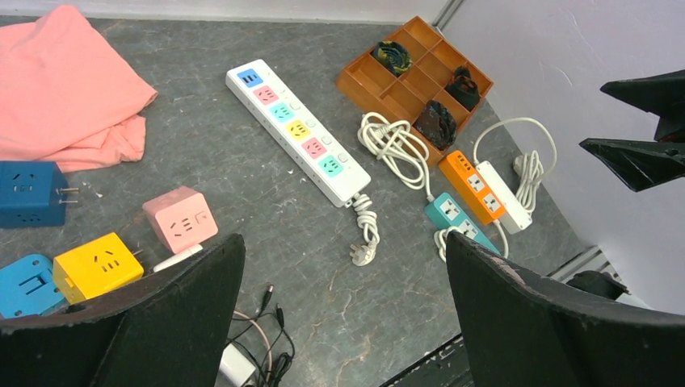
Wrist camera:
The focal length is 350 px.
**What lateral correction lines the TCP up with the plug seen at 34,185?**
34.0 centimeters left

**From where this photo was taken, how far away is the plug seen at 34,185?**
Around 37.8 centimeters

